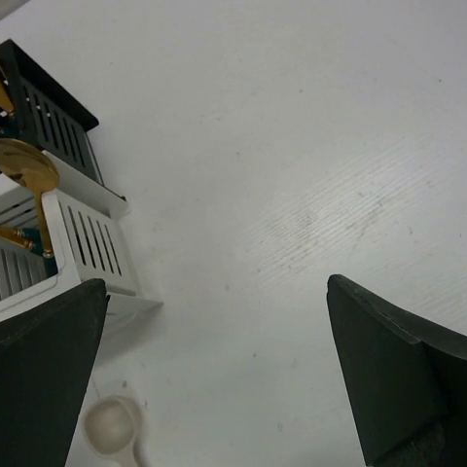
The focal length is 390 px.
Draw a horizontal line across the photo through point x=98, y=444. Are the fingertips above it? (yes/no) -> Yes
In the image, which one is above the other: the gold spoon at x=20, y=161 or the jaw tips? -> The gold spoon at x=20, y=161
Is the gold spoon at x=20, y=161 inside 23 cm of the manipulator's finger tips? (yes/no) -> Yes
